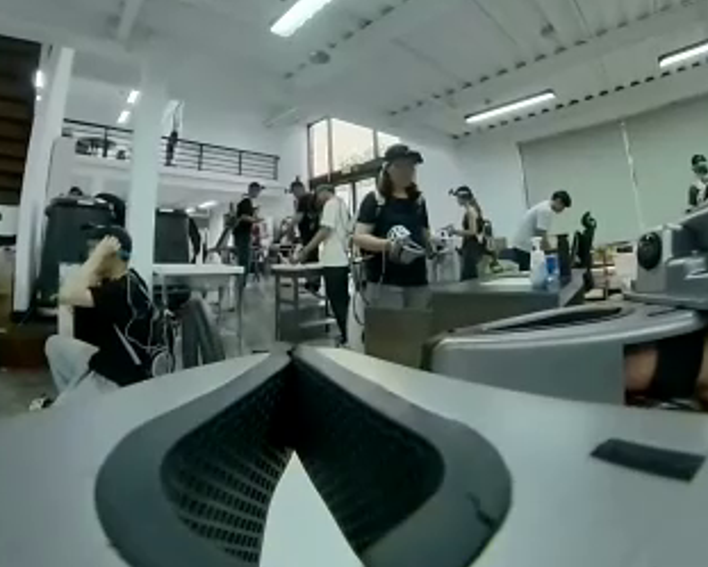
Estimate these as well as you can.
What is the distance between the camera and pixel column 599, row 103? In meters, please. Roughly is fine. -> about 4.09 m
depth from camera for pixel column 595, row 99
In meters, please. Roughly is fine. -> about 4.11 m
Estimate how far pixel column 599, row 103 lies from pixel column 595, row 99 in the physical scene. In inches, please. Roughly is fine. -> about 4 in
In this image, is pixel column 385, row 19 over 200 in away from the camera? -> no
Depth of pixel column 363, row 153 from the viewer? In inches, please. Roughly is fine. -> about 179 in
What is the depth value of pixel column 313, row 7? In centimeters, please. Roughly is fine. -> about 173 cm
